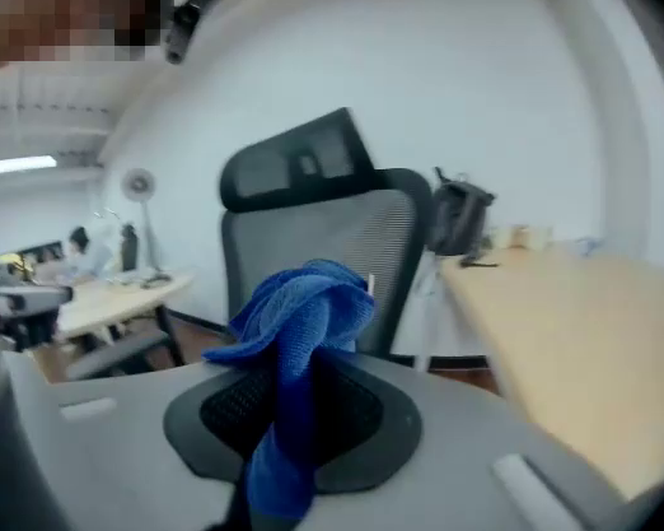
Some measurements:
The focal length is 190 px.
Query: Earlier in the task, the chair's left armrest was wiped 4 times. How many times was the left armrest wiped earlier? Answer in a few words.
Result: 4 times
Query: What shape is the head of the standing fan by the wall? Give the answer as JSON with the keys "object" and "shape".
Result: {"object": "fan head", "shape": "round"}
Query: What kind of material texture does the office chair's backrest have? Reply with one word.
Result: mesh
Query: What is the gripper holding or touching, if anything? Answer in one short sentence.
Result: The gripper's fingers can't be made out clearly, so it isn't certain whether it is holding the blue cloth in front of it.
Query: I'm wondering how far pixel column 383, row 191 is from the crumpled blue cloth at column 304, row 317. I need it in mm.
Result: 266 mm
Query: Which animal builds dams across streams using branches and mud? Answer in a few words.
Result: The beaver
